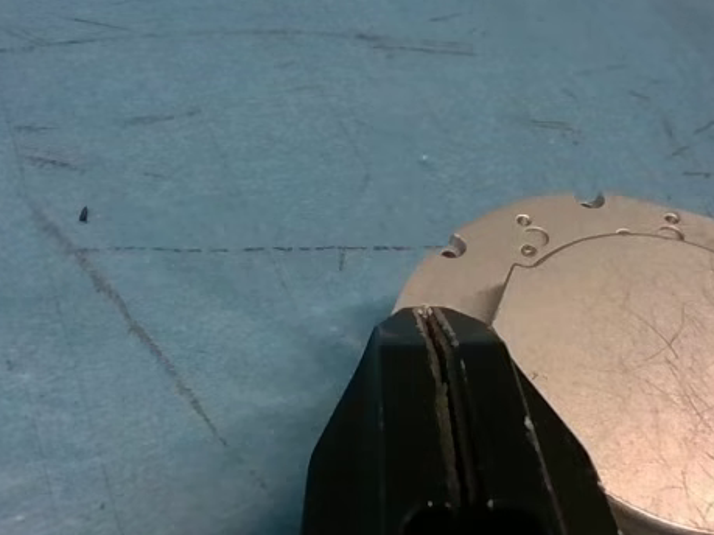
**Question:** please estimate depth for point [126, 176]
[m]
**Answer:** 0.15

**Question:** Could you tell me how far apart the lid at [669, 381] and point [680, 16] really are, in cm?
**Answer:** 29

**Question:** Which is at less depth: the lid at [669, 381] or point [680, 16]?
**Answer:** lid at [669, 381]

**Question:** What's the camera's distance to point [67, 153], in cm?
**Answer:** 15

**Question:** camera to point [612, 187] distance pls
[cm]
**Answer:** 20

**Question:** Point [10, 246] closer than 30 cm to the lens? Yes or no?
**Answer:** Yes.

